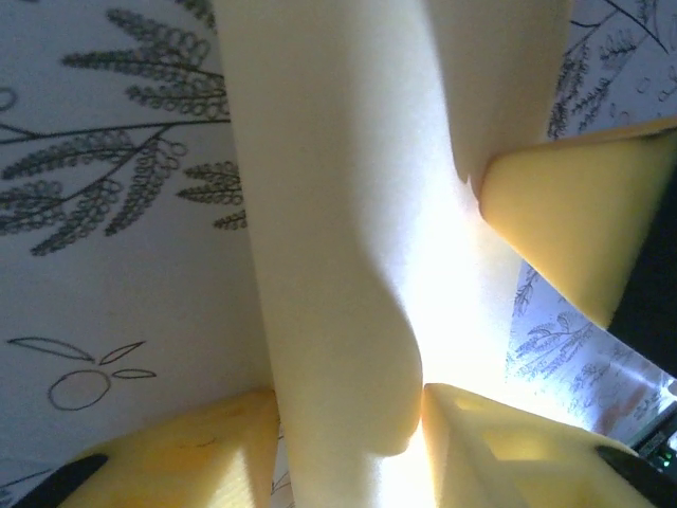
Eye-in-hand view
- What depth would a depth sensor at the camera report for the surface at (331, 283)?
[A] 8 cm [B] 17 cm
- A
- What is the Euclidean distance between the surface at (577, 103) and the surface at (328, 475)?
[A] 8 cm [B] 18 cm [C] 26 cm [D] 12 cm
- D
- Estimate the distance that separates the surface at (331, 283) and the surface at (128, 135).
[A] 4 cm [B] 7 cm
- A
